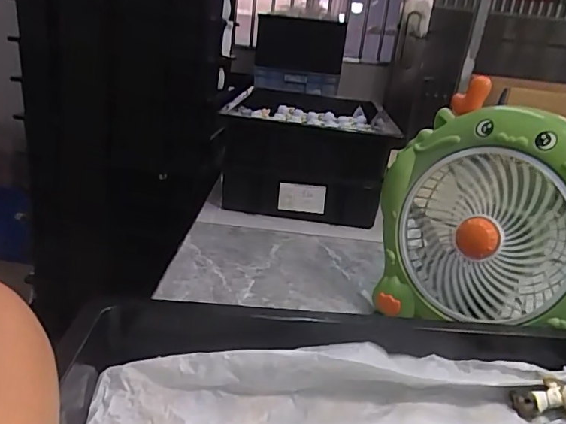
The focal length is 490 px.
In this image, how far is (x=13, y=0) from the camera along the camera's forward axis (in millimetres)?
1034

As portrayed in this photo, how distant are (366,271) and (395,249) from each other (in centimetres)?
16.6

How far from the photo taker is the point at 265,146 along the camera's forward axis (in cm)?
81.5

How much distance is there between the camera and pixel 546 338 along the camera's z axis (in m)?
0.413

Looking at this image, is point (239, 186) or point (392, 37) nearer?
point (239, 186)

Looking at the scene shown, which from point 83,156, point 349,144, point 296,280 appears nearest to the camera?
point 296,280

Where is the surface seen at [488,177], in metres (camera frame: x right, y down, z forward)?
(0.229, -0.038, 0.543)

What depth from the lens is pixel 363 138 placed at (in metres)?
0.765

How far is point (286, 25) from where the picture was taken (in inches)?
76.16

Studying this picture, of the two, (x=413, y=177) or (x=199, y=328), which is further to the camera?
(x=413, y=177)

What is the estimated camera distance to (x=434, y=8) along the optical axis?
208.0 cm

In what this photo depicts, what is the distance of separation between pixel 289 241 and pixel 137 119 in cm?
53.4

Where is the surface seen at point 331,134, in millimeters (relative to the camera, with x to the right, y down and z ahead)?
(76, -121, 768)

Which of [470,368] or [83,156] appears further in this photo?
[83,156]

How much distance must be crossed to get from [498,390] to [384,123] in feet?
2.531

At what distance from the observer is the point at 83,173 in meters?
1.192

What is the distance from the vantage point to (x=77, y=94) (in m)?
1.119

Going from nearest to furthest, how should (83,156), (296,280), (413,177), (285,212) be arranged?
1. (413,177)
2. (296,280)
3. (285,212)
4. (83,156)

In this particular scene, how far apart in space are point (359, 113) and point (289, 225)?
39.4 cm

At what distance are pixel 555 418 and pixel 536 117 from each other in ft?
0.903

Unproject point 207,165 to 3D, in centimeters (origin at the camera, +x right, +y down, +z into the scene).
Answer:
(-16.1, -9.8, 104.8)

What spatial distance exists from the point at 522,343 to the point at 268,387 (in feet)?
0.712

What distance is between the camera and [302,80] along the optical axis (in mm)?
2178
